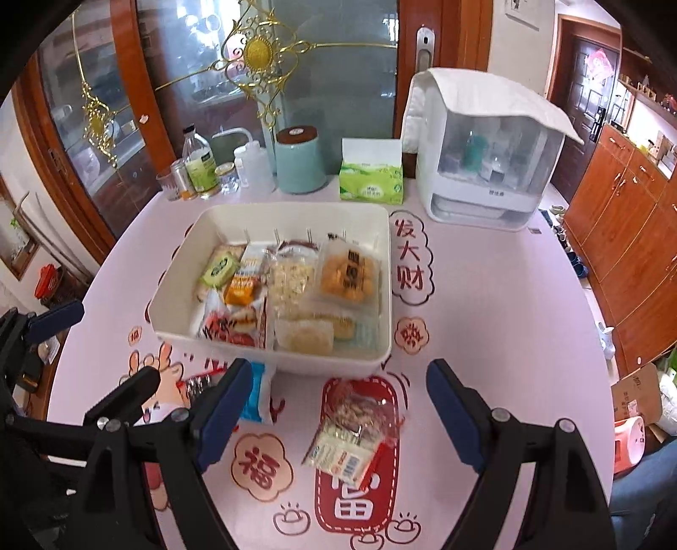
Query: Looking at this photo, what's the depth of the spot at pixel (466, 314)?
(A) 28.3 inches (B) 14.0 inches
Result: (B) 14.0 inches
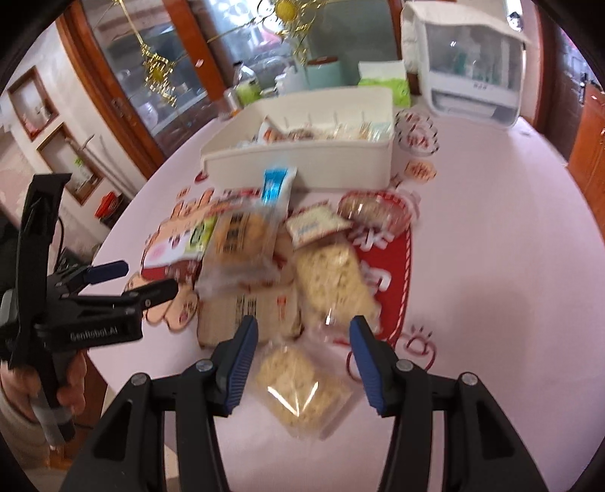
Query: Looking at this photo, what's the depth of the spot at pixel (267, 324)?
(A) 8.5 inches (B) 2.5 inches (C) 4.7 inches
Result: (A) 8.5 inches
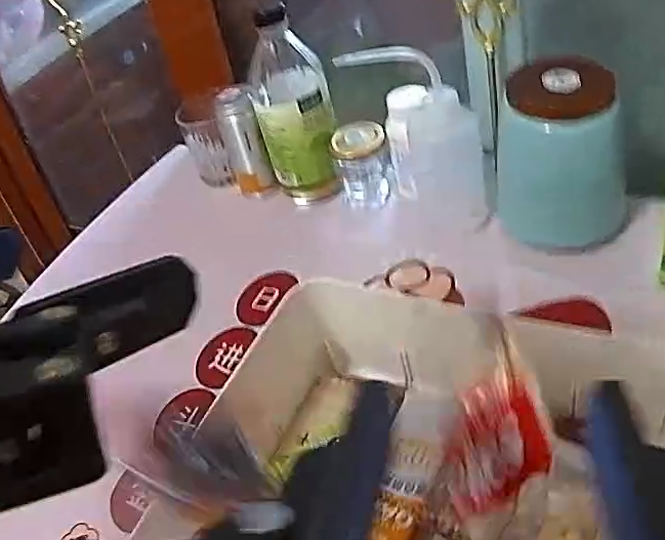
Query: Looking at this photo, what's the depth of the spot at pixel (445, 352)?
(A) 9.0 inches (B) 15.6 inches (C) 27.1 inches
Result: (B) 15.6 inches
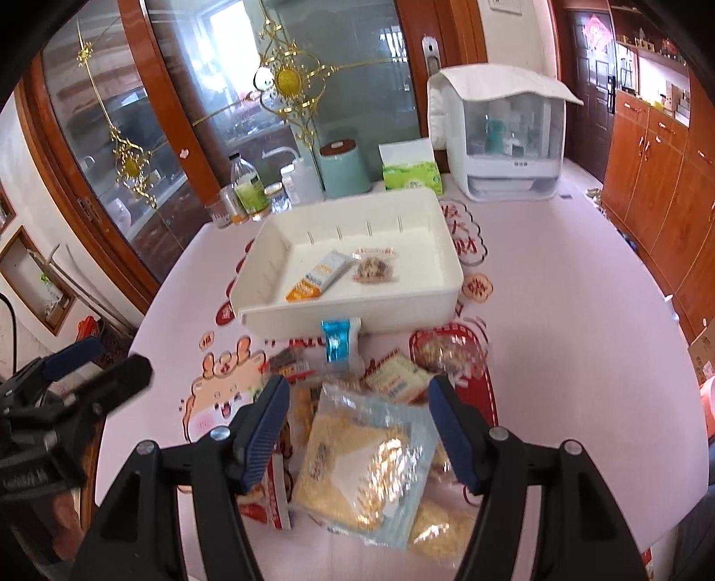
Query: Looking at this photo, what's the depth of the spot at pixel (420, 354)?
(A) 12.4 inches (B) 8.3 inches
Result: (A) 12.4 inches
